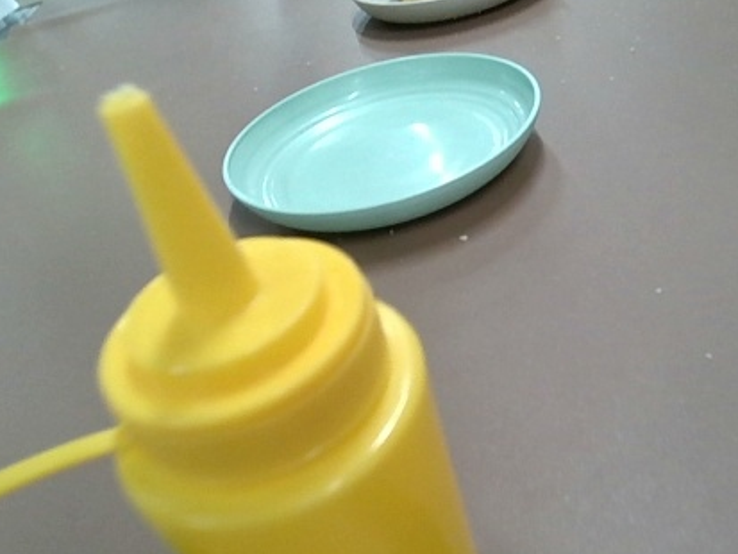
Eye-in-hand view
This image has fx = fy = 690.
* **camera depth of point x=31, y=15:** 1.105 metres
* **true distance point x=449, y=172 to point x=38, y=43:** 0.761 metres
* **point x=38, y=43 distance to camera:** 0.952 metres
